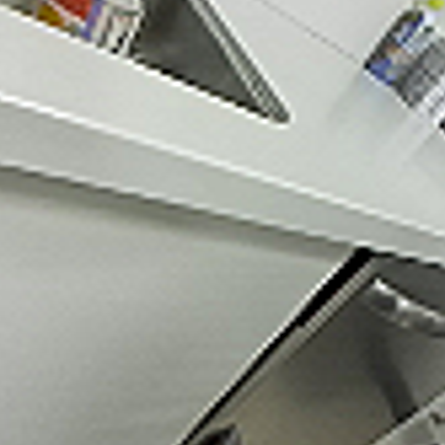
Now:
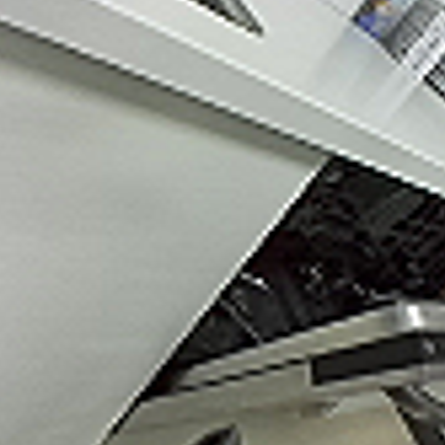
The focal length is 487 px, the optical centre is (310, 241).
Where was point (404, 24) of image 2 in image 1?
[417, 68]
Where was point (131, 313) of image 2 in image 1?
[137, 421]
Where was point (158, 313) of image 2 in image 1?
[167, 417]
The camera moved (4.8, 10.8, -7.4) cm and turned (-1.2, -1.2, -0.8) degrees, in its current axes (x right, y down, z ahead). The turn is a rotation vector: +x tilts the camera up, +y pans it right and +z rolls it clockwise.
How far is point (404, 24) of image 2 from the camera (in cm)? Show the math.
Match in image 1: (417, 68)
Lens distortion: small
Corrected for the turn = (417, 68) rotated by (1.2, 1.2, 0.8) degrees = (431, 57)
Parallax in y = 57 - 24 = 33 px
Pixels from centre = 57 - 241 = -184 px
Depth = (focal length * move down - pixels from centre * move ahead) / parallax = (487 * 10.8 - (-184) * (-7.4)) / 33 = (5259.6 - 1361.6) / 33 = 3898 / 33 = 118.1 cm
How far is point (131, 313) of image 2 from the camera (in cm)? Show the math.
Match in image 1: (137, 421)
Lens distortion: small
Corrected for the turn = (137, 421) rotated by (1.2, 1.2, 0.8) degrees = (147, 406)
Parallax in y = 406 - 313 = 93 px
Pixels from centre = 406 - 241 = 165 px
Depth = (focal length * move down - pixels from centre * move ahead) / parallax = (487 * 10.8 - 165 * (-7.4)) / 93 = (5259.6 - (-1221)) / 93 = 6480.6 / 93 = 69.7 cm
